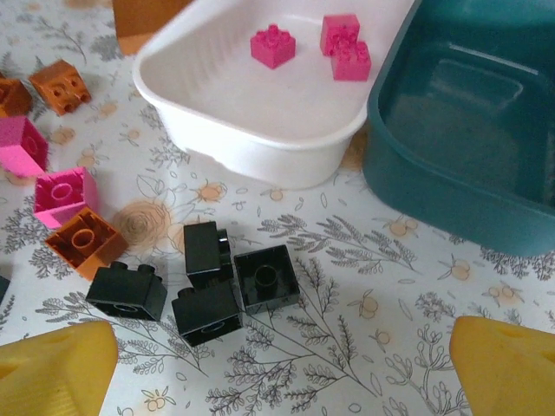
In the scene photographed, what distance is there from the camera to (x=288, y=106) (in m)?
0.298

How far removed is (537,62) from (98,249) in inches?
15.84

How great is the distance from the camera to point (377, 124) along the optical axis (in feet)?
0.637

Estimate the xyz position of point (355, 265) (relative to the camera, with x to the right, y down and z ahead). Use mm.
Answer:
(49, 38, 222)

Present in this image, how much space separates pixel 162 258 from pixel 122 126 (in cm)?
13.3

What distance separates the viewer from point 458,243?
0.760ft

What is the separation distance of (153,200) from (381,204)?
16.6 cm

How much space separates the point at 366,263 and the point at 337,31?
8.69 inches

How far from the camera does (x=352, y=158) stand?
0.271 m

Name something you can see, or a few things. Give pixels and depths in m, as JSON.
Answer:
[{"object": "white tray", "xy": [260, 147], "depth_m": 0.201}, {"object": "teal tray", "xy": [451, 191], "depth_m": 0.185}]

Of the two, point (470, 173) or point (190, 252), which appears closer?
point (190, 252)

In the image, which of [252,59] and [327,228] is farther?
[252,59]

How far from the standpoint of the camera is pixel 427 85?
317 mm

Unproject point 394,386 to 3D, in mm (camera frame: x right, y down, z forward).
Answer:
(63, 98, 184)

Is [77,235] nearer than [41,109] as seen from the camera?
Yes

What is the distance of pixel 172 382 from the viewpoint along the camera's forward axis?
18.2 centimetres

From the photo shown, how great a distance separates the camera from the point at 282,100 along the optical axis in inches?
11.90

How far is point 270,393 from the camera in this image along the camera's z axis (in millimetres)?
181
